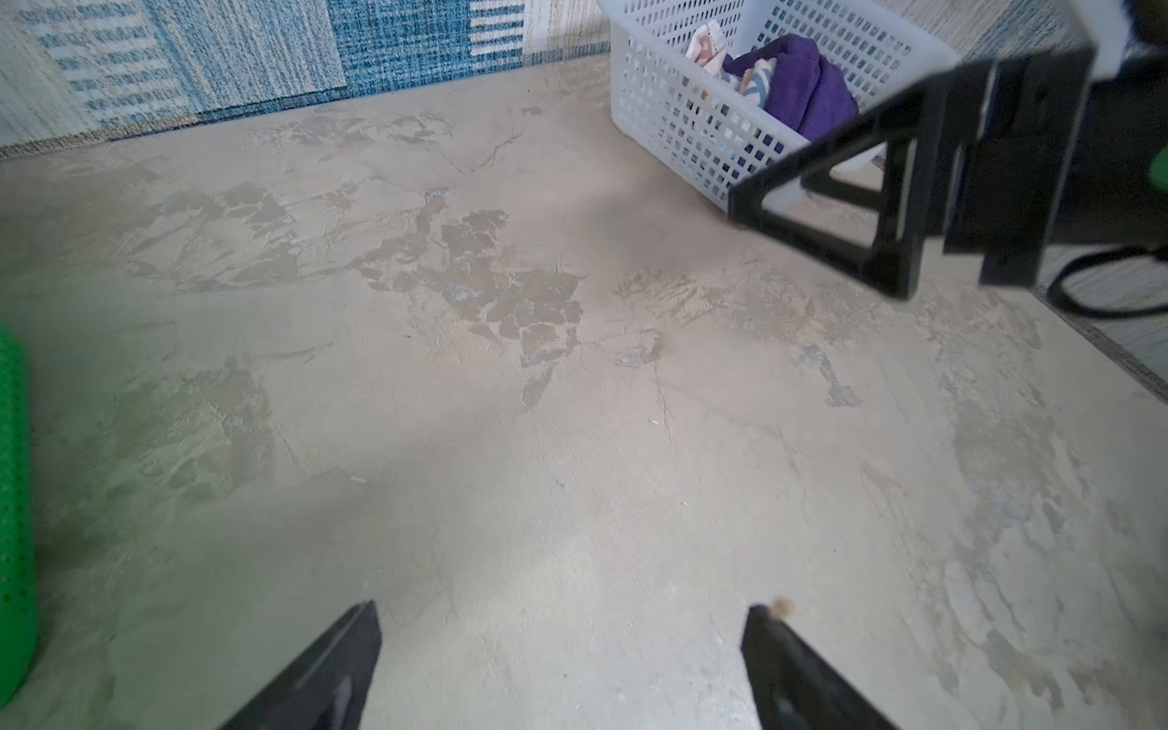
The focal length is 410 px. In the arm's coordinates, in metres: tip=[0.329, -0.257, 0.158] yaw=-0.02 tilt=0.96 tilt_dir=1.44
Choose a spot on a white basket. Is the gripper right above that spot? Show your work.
White basket: at (712, 135)
Going straight down, the gripper lands at: (515, 587)
Offset right in the picture ≈ 0.151 m
Offset up in the picture ≈ 0.318 m
Picture right, in the arm's axes = (cos(yaw), sin(yaw)) = (cos(-0.02), sin(-0.02)) = (1.000, -0.020)
Picture up, in the arm's axes = (-sin(yaw), cos(yaw)) = (0.020, 1.000)
Move = offset right × picture right + offset up × picture up = 0.151 × (1.000, -0.020) + 0.318 × (0.020, 1.000) = (0.157, 0.315) m
Goal = tip + move = (0.329, -0.257) + (0.157, 0.315) = (0.486, 0.058) m
Distance to move = √(0.157² + 0.315²) = 0.352 m
Lined up (within 0.02 m)? 0.352 ≥ 0.02, so no
